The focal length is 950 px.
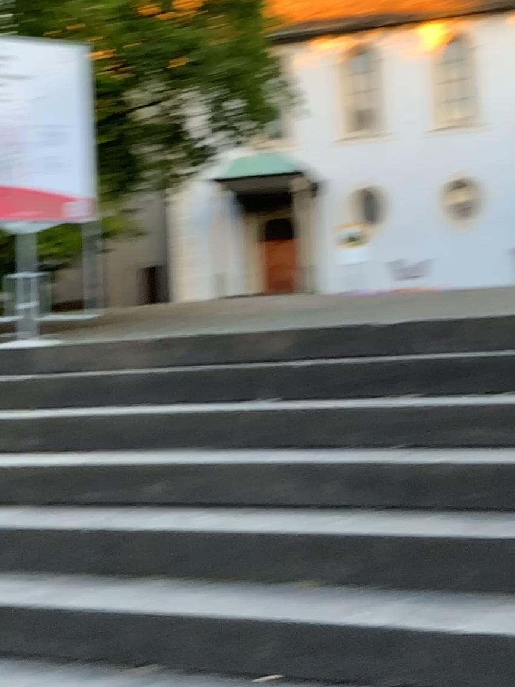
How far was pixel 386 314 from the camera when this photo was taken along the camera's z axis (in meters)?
4.22

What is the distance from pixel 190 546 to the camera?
2999 mm

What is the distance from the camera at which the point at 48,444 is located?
390 centimetres

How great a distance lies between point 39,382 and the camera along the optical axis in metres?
4.45

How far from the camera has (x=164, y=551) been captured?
3007 millimetres

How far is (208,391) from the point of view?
3.87 m

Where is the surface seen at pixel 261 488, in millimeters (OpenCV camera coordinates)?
(15, 489, 3291)

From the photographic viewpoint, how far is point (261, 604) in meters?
2.66

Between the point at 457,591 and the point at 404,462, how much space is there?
60 cm

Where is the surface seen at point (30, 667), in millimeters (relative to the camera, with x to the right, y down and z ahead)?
(-611, 866, 2649)

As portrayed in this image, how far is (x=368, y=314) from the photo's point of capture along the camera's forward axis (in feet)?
14.1

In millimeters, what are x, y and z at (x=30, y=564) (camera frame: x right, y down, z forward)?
(-721, 698, 3097)

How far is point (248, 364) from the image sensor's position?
157 inches
